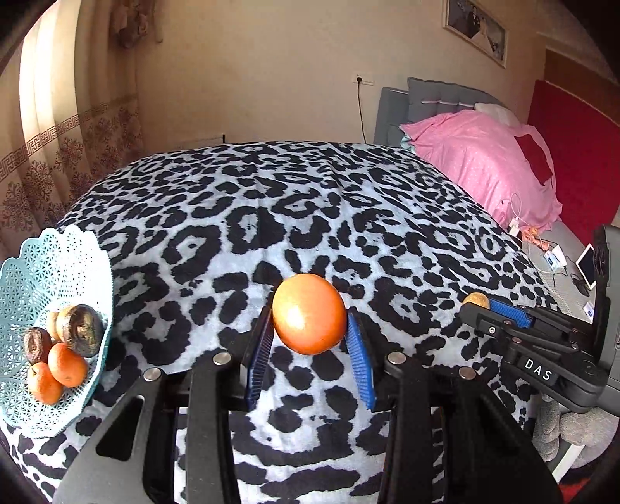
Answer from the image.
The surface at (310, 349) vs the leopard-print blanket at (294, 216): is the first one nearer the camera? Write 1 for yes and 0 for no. 1
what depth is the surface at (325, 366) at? 0.165 metres.
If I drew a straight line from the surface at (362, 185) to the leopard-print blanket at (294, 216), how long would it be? 0.143 metres.
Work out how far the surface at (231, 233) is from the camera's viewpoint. 0.251 metres.
